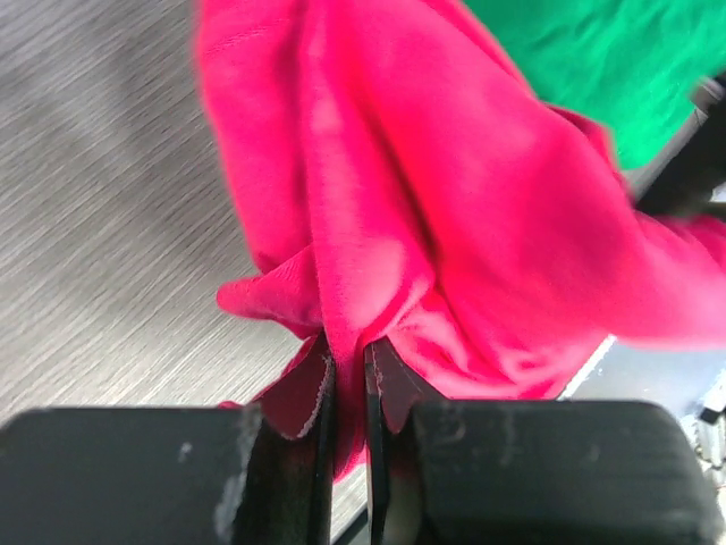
Query: Camera distance of pixel (562, 224), in centimetres? Roughly is fine. Leave out the unit.
Result: 12
Query: Is pixel (590, 70) more remote from the camera than pixel (372, 353)?
Result: yes
Query: Could you check if pixel (11, 137) is closer to the camera than 10 cm?
Result: no
Query: How far apart are pixel (562, 224) and pixel (93, 61) in real space, point to point, in centimetres? Roughly is fine. Leave out the unit.
Result: 22
Query: Find out if pixel (376, 168) is farther than 30 cm from the camera
Result: no
Query: How far away from the viewer does pixel (30, 49) sit, in centimetres? Roughly is fine. Leave out the unit.
Result: 20
